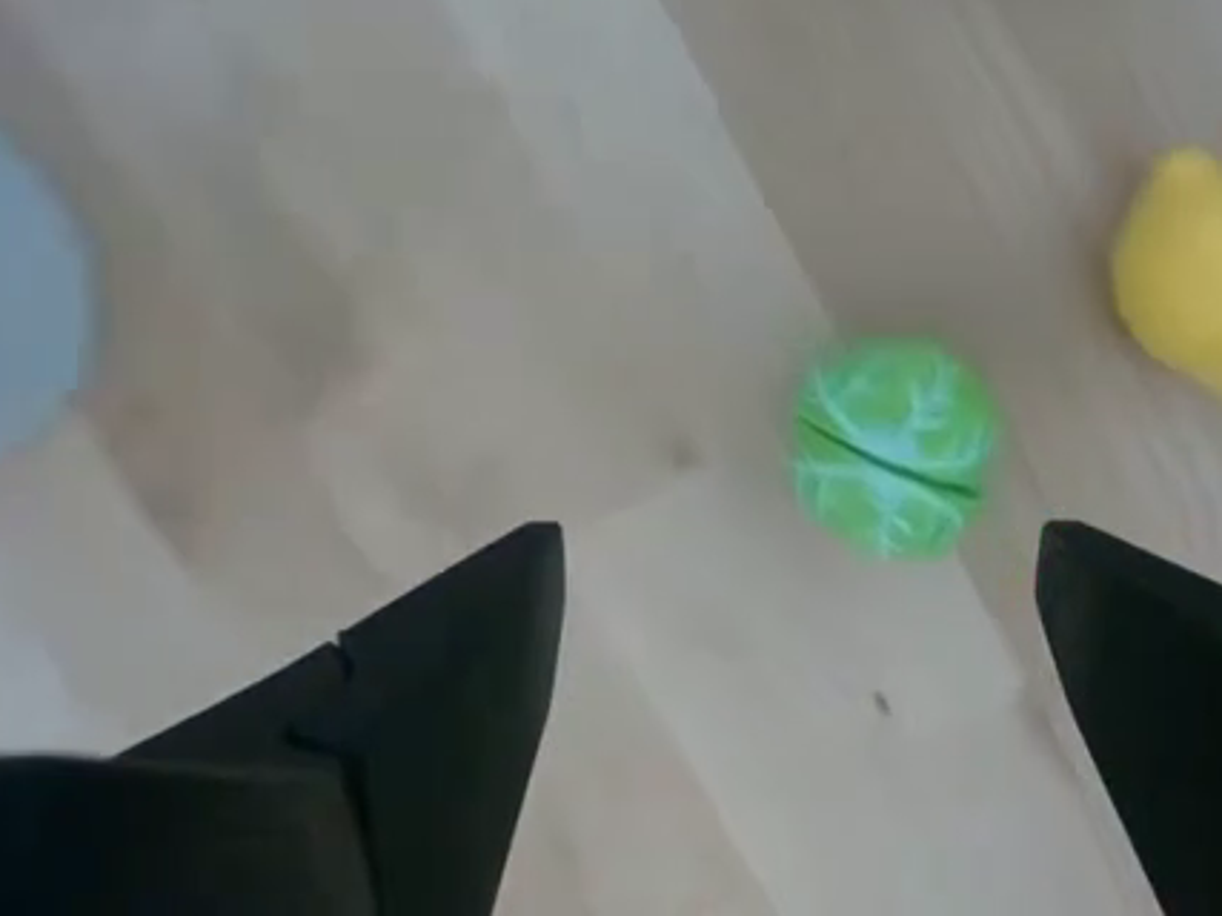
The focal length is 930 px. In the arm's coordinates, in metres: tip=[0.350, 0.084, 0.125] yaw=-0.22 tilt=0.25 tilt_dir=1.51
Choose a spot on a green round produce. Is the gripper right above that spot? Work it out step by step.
Green round produce: at (894, 410)
Going straight down, the gripper lands at: (791, 449)
Gap right in the picture ≈ 0.023 m
Gap up in the picture ≈ 0.009 m
Picture right, in the arm's axes = (cos(yaw), sin(yaw)) = (cos(-0.22), sin(-0.22)) = (0.976, -0.218)
Picture up, in the arm's axes = (-sin(yaw), cos(yaw)) = (0.218, 0.976)
Move = gap right × picture right + gap up × picture up = 0.023 × (0.976, -0.218) + 0.009 × (0.218, 0.976) = (0.024, 0.004) m
Goal = tip + move = (0.350, 0.084) + (0.024, 0.004) = (0.374, 0.088) m
Length of the move = √(0.024² + 0.004²) = 0.024 m
Lined up (within 0.02 m)? 0.024 ≥ 0.02, so no
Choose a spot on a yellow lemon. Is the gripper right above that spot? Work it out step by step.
Yellow lemon: at (1217, 253)
Going straight down, the gripper lands at: (791, 449)
Gap right in the picture ≈ 0.091 m
Gap up in the picture ≈ 0.043 m
Picture right, in the arm's axes = (cos(yaw), sin(yaw)) = (cos(-0.22), sin(-0.22)) = (0.976, -0.218)
Picture up, in the arm's axes = (-sin(yaw), cos(yaw)) = (0.218, 0.976)
Move = gap right × picture right + gap up × picture up = 0.091 × (0.976, -0.218) + 0.043 × (0.218, 0.976) = (0.098, 0.022) m
Goal = tip + move = (0.350, 0.084) + (0.098, 0.022) = (0.448, 0.106) m
Length of the move = √(0.098² + 0.022²) = 0.100 m
Lined up (within 0.02 m)? 0.100 ≥ 0.02, so no
